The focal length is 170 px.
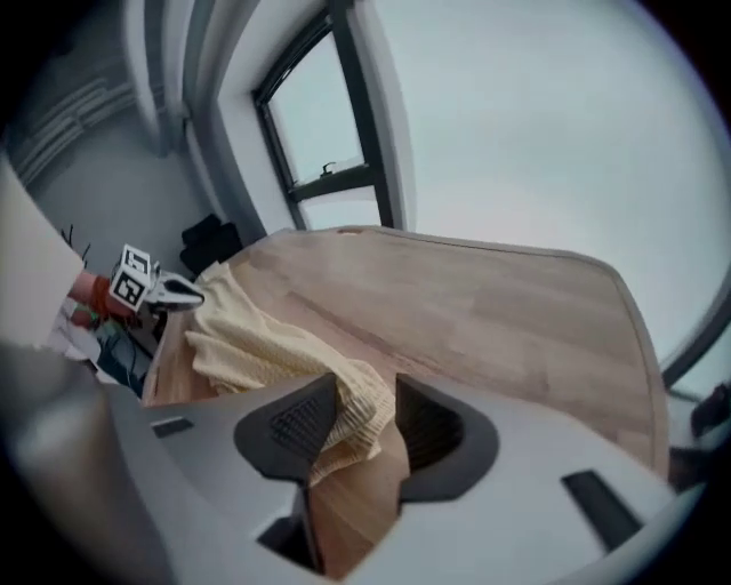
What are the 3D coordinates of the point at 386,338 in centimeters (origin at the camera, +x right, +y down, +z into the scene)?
(2.6, 5.9, 19.4)

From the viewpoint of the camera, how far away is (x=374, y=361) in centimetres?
17.5

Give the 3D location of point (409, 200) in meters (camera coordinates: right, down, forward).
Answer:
(0.211, -0.406, 0.731)

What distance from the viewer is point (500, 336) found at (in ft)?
0.498

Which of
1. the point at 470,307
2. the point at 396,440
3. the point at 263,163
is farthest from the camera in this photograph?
the point at 263,163

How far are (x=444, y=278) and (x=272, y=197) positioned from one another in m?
1.396

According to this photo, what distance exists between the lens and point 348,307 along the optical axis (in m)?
0.254

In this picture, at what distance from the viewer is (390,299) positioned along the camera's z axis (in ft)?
0.803

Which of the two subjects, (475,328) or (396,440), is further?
(475,328)

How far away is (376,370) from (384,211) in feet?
2.371

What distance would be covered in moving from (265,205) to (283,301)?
1.195 metres

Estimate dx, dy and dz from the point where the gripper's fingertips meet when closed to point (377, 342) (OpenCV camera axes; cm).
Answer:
(2.3, 1.0, 8.7)

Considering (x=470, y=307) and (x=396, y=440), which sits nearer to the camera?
(x=396, y=440)

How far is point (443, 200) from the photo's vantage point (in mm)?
626

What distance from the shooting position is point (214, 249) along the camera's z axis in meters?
1.128

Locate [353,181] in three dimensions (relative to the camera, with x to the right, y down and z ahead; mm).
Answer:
(-52, -538, 780)

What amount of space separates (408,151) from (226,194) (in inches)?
69.11

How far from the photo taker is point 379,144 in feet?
1.803

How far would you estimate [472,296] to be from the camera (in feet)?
0.679

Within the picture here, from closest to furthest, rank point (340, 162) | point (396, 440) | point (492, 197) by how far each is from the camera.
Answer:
point (396, 440)
point (492, 197)
point (340, 162)

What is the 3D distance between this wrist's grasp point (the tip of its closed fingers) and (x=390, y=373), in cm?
7.1

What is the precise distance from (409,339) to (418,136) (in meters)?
0.754

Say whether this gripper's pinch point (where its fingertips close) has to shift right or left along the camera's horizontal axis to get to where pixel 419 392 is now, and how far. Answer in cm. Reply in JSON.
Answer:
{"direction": "right", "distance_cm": 3.4}

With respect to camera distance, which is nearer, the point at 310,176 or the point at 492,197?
the point at 492,197

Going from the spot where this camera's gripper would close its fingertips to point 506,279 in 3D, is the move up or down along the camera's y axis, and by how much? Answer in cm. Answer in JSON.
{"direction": "up", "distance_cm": 6.6}

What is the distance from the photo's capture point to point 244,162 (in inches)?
35.59

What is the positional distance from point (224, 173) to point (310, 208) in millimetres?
1033
